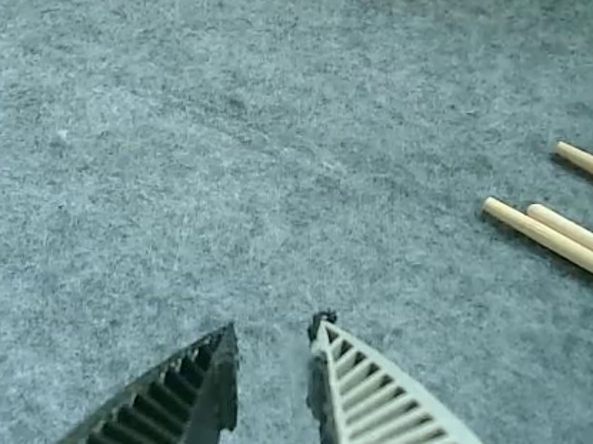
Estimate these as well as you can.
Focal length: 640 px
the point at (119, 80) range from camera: 22.9cm
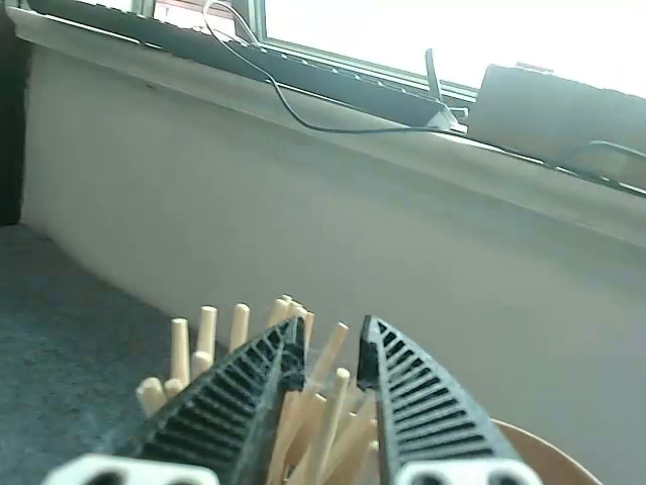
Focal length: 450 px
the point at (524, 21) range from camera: 63.3cm
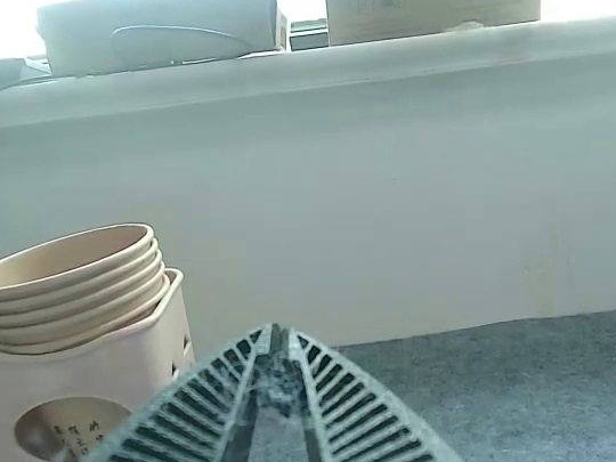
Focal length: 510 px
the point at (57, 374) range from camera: 19.5cm
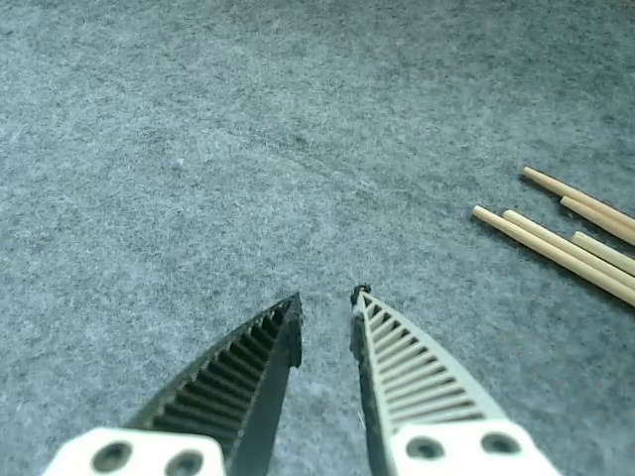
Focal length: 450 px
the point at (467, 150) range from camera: 22.0cm
